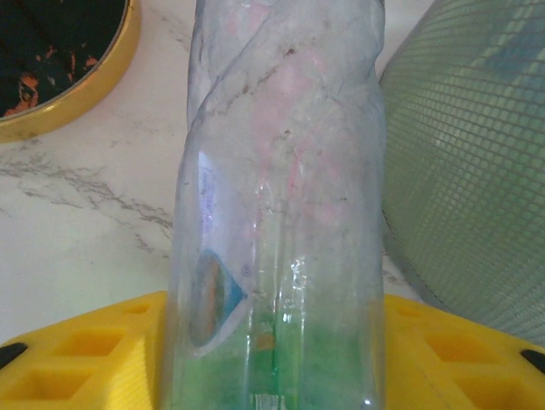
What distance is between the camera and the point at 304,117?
7.1cm

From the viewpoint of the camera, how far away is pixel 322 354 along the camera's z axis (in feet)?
0.21

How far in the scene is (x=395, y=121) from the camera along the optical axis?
0.16m

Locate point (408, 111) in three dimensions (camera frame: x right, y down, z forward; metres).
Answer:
(0.059, -0.041, 0.149)

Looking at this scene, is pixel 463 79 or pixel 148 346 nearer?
pixel 148 346

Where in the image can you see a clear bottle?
[279, 214]

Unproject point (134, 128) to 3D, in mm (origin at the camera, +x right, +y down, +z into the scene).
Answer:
(-75, -42, 185)

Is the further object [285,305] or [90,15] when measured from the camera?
[90,15]

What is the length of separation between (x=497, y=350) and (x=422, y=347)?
1.4 centimetres

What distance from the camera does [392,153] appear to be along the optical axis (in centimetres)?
16.5

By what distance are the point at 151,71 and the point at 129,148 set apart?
0.05 metres

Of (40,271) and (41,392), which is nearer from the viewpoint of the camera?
(41,392)

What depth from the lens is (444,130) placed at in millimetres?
125

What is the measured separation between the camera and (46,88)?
0.16 meters

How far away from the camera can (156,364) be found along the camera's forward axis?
7.3 centimetres

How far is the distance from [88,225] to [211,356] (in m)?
0.14

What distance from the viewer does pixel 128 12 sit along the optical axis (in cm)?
17.3

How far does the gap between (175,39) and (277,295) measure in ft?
0.60
